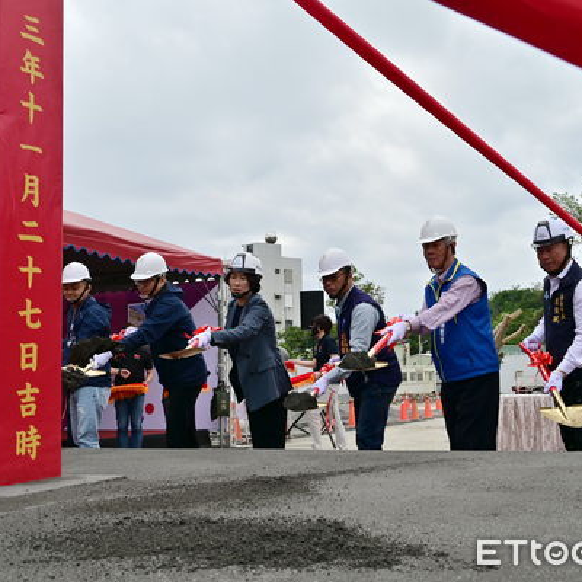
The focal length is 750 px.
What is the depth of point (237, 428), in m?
10.180
